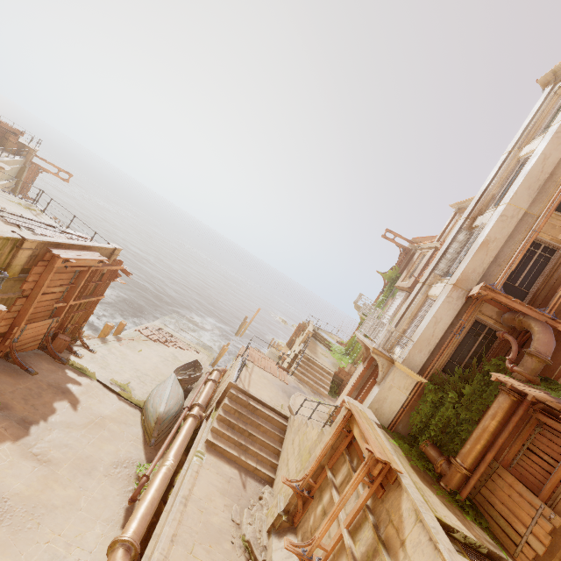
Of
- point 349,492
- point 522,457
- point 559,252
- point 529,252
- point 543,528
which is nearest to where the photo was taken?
point 349,492

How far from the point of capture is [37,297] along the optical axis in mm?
10352

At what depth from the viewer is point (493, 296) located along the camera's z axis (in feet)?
31.7

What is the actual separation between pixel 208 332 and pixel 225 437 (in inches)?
1048

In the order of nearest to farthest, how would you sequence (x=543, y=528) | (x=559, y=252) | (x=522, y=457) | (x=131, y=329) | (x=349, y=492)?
(x=349, y=492) < (x=543, y=528) < (x=522, y=457) < (x=559, y=252) < (x=131, y=329)

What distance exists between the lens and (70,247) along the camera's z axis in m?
11.3

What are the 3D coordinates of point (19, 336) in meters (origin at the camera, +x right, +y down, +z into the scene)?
(-9.95, 2.12, 10.70)

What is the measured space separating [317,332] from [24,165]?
3282 cm

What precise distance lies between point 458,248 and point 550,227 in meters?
3.29

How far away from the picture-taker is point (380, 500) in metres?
5.66

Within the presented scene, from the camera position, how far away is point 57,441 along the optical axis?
8.84 metres

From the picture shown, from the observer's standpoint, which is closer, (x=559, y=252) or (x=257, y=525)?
(x=257, y=525)

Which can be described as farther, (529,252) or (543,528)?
(529,252)

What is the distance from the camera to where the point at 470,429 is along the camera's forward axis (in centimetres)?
948

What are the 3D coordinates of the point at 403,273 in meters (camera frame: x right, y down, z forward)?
(11.16, -0.60, 25.42)

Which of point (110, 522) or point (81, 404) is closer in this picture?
point (110, 522)

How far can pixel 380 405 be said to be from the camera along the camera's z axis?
11.4 metres

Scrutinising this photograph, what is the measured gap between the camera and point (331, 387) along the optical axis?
19.3 m

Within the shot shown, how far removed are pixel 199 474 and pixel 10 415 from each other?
19.8ft

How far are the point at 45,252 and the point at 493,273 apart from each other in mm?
16984

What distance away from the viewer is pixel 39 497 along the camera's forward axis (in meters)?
7.20

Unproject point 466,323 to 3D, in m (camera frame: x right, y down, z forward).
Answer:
(7.41, 1.73, 11.16)

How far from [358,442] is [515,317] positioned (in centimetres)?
746
